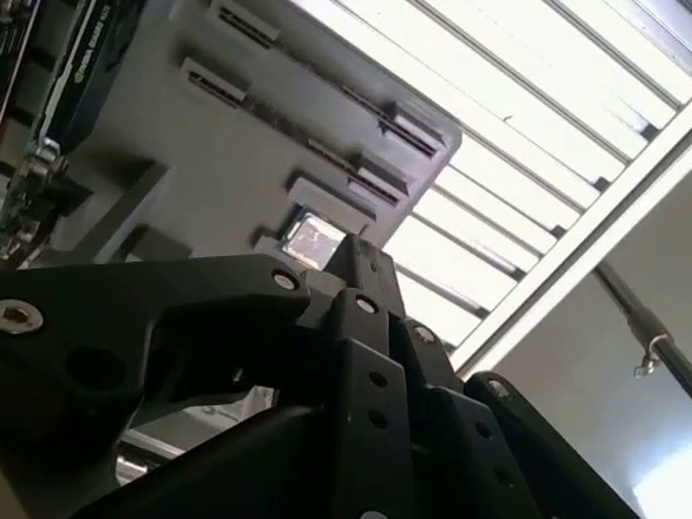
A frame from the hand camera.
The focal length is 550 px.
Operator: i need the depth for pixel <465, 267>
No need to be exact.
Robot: approx. 39cm
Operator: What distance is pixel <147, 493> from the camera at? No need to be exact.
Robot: approx. 6cm
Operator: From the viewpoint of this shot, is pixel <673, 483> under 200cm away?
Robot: yes
